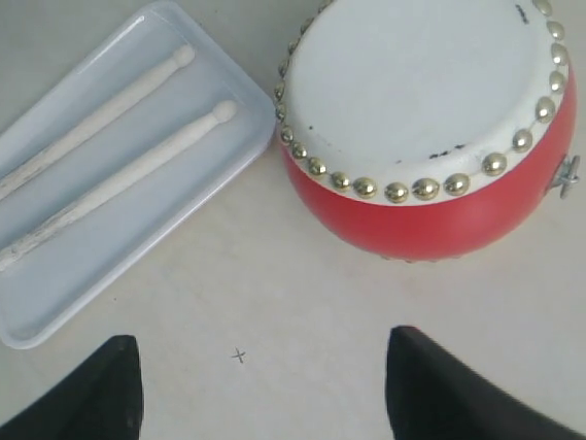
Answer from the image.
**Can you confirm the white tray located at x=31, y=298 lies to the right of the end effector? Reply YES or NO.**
NO

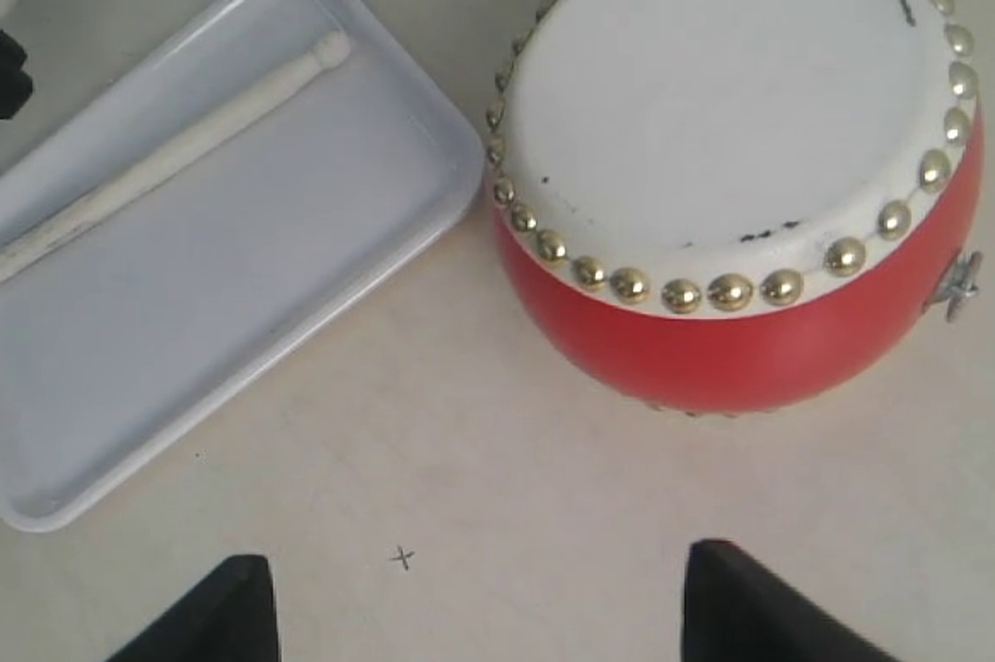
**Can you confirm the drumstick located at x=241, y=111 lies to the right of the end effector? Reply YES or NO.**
NO

